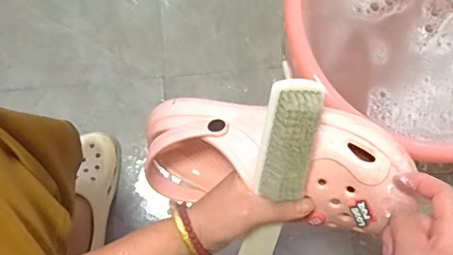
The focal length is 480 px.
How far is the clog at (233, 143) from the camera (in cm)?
43.1
